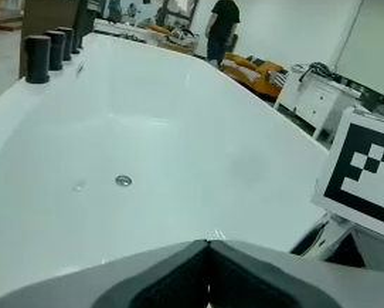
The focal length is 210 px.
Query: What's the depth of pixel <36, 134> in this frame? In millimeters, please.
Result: Roughly 306mm
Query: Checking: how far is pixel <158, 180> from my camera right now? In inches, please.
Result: Roughly 36.1in
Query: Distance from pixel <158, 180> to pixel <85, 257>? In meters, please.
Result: Roughly 0.452m
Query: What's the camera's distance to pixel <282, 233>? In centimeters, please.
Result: Roughly 57.7cm
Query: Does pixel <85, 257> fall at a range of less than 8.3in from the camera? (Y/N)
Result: N
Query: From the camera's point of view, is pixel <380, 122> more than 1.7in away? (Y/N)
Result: Y
